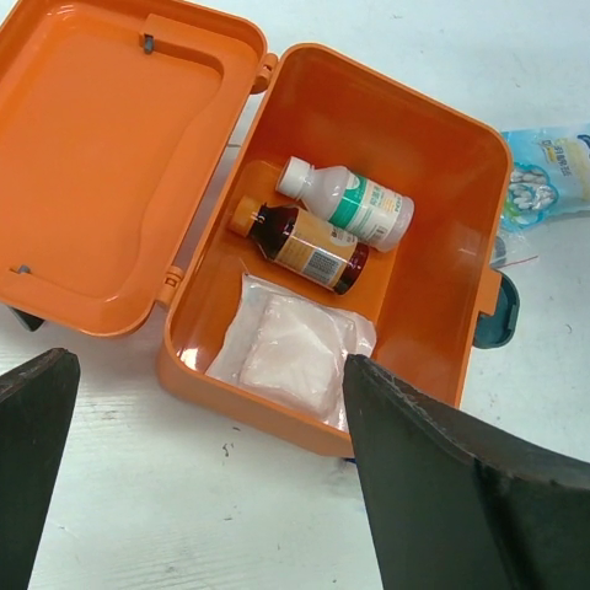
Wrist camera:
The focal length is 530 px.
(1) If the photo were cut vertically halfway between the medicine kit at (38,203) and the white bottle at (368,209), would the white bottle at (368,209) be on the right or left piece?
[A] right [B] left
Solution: A
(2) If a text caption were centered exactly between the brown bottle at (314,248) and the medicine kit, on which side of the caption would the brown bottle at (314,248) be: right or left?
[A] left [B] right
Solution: B
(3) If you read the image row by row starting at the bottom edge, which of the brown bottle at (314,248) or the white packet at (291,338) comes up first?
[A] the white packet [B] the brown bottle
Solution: A
